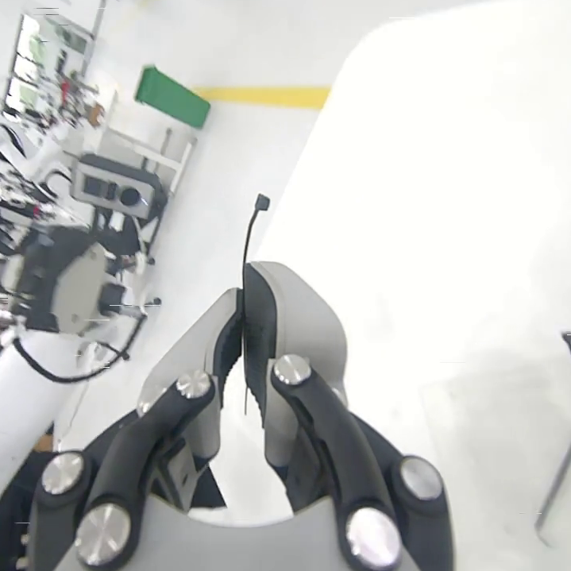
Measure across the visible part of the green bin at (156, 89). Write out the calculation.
Actual size ~ 47.8 cm
Edge pixels: (139, 81), (207, 112)
Size in the image = sqrt((207 - 139)**2 + (112 - 81)**2) = 75 px
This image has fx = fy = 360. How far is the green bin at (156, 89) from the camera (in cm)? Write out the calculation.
Depth = focal length * actual size / size in the image = 360 * 47.8 / 75 = 229.4 cm
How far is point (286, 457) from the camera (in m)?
0.087
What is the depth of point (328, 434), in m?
0.072
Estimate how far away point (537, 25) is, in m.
0.275
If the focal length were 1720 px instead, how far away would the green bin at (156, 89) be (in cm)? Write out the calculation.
Depth = focal length * actual size / size in the image = 1720 * 47.8 / 75 = 1096.2 cm
